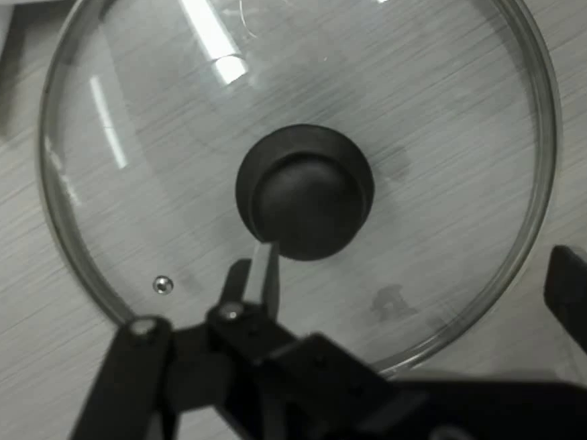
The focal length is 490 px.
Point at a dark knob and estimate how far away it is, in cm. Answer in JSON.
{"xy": [304, 191], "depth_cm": 18.8}
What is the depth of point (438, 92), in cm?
23.3
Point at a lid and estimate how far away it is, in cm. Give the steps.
Location: (307, 107)
Edges: (39, 167), (555, 167)
Apparent size = 555 - 39 = 516 px
Real size ≈ 25.2 cm
Distance from the camera = focal length * real size / apparent size = 490 * 25.2 / 516 = 23.9 cm
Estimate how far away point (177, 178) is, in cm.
24.3
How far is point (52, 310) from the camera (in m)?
0.261
